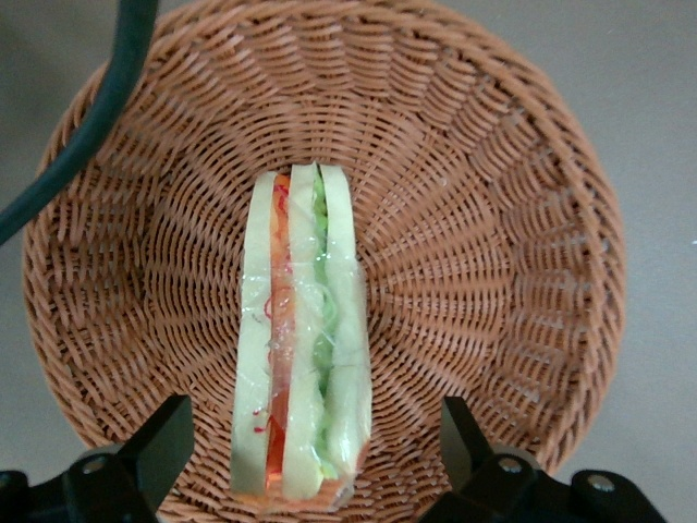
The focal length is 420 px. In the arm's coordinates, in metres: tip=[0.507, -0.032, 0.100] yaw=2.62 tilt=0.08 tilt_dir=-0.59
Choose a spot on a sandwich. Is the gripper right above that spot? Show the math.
Sandwich: pixel (300, 349)
Where the gripper would land: (320, 402)
Gap right in the image: about -0.007 m
Gap up in the image: about 0.022 m
Image right, in the arm's axes = (cos(yaw), sin(yaw)) = (cos(2.62), sin(2.62)) = (-0.867, 0.498)
Image up, in the arm's axes = (-sin(yaw), cos(yaw)) = (-0.498, -0.867)
Move = gap right * image right + gap up * image up = -0.007 * (-0.867, 0.498) + 0.022 * (-0.498, -0.867) = (-0.005, -0.023) m
Target = tip + move = (0.507, -0.032) + (-0.005, -0.023) = (0.502, -0.055) m
Distance to move = sqrt((-0.005)^2 + (-0.023)^2) = 0.024 m
Lined up (within 0.02 m)? 0.024 >= 0.02, so no
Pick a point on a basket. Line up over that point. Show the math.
Basket: pixel (490, 274)
Where the gripper would land: (320, 402)
Gap right in the image: about 0.085 m
Gap up in the image: about 0.035 m
Image right, in the arm's axes = (cos(yaw), sin(yaw)) = (cos(2.62), sin(2.62)) = (-0.867, 0.498)
Image up, in the arm's axes = (-sin(yaw), cos(yaw)) = (-0.498, -0.867)
Move = gap right * image right + gap up * image up = 0.085 * (-0.867, 0.498) + 0.035 * (-0.498, -0.867) = (-0.091, 0.012) m
Target = tip + move = (0.507, -0.032) + (-0.091, 0.012) = (0.416, -0.020) m
Distance to move = sqrt((-0.091)^2 + 0.012^2) = 0.092 m
Lined up already (within 0.02 m)? 0.092 >= 0.02, so no
